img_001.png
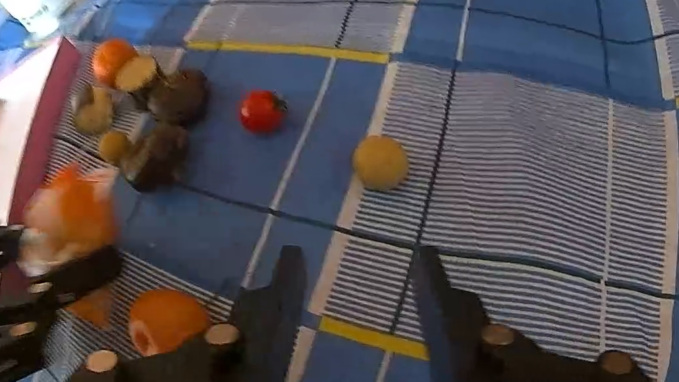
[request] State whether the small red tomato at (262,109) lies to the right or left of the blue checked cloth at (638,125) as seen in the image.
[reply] Left.
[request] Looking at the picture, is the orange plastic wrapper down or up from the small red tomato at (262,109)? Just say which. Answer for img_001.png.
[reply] Down.
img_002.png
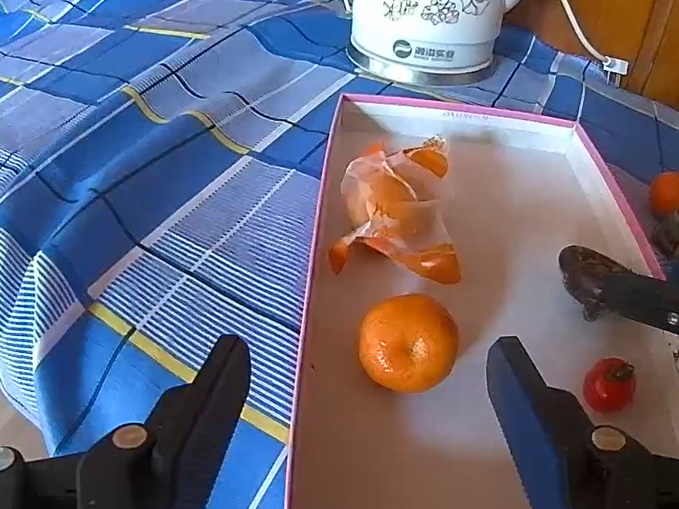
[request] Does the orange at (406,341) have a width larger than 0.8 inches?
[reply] Yes.
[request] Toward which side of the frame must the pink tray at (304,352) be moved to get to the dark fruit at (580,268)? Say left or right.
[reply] Right.
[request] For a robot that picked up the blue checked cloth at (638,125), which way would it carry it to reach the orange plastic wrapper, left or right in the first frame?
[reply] Left.
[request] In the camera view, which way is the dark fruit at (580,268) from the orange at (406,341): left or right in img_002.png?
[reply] Right.
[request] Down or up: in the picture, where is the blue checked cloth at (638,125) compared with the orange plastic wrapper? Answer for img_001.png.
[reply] Up.
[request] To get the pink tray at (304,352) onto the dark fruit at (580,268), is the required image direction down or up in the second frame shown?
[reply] Up.
